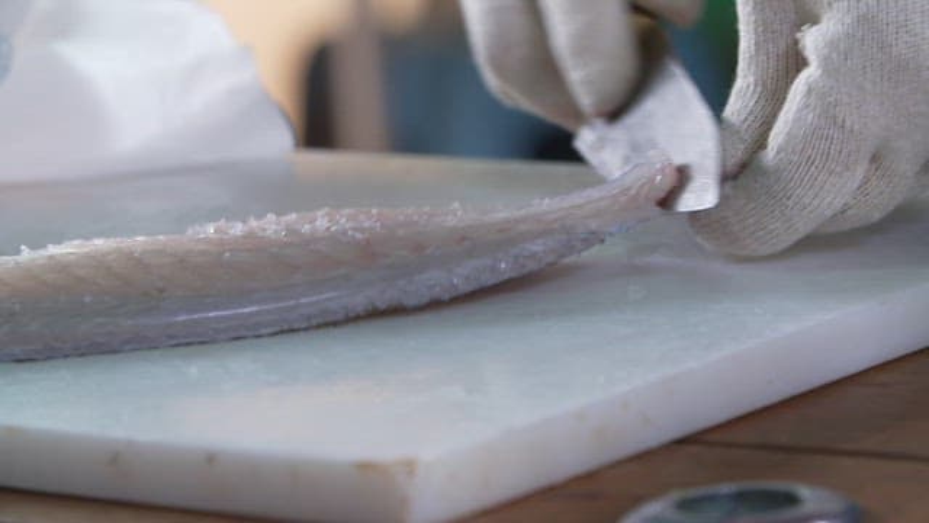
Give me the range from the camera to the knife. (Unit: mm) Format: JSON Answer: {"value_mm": 1110}
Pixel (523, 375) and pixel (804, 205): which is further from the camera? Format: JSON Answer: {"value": "pixel (804, 205)"}
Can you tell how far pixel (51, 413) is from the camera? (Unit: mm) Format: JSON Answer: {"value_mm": 899}
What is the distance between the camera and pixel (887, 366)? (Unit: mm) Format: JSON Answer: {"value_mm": 976}
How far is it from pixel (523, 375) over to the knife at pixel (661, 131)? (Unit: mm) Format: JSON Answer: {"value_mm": 230}
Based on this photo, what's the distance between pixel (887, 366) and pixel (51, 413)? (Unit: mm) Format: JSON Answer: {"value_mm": 303}
